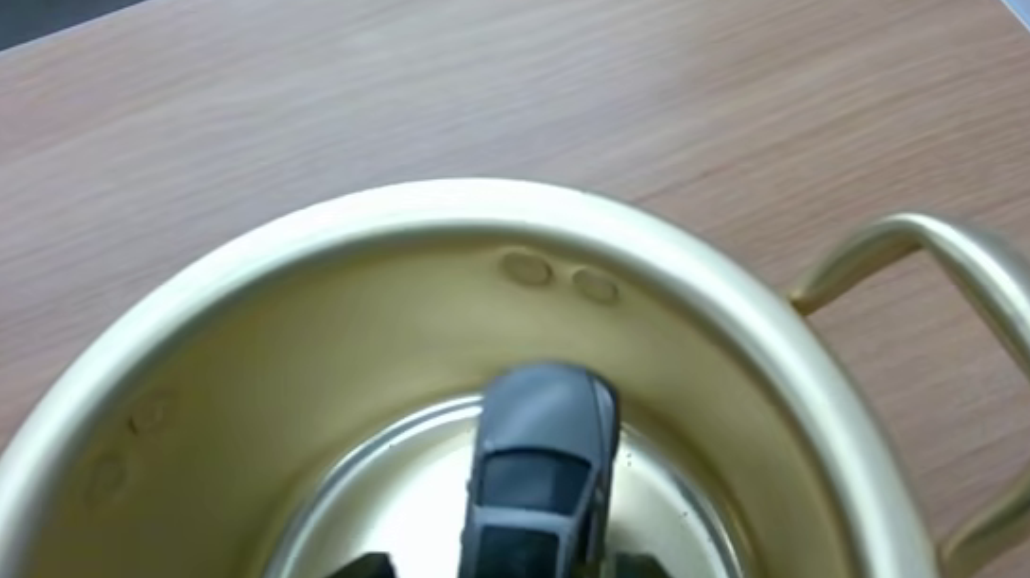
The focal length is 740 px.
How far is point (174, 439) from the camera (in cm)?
15.2
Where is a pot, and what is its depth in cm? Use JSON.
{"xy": [210, 357], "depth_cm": 14.9}
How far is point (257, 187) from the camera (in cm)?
24.3
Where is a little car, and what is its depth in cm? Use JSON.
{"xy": [532, 548], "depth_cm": 11.3}
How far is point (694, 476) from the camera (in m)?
0.177
